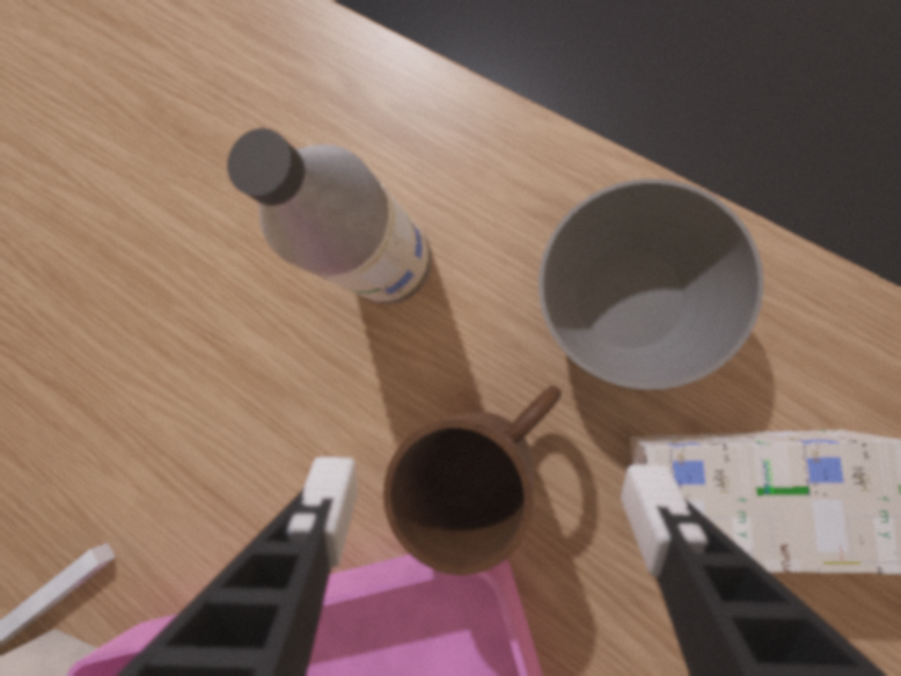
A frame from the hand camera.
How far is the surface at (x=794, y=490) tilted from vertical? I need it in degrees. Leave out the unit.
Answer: 90
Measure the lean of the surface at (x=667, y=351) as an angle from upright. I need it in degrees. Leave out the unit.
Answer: 35
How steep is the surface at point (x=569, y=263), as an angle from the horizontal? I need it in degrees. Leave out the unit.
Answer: 59
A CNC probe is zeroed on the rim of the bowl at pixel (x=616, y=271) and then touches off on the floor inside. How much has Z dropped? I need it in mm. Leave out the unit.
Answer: 59
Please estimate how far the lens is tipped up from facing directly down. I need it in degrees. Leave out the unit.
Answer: 12
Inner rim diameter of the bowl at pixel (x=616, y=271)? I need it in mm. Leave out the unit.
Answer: 121
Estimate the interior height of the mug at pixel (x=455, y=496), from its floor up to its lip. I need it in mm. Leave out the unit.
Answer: 102
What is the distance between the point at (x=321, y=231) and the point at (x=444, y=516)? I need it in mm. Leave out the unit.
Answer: 202
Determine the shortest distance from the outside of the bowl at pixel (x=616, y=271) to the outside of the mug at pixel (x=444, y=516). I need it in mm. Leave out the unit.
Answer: 18
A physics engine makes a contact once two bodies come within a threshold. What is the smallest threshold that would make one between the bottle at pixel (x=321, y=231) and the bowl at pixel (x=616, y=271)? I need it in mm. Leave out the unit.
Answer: 85
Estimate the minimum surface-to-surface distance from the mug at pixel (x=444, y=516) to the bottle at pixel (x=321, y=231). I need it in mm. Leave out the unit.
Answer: 96
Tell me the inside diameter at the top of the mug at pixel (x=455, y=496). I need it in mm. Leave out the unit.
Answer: 73
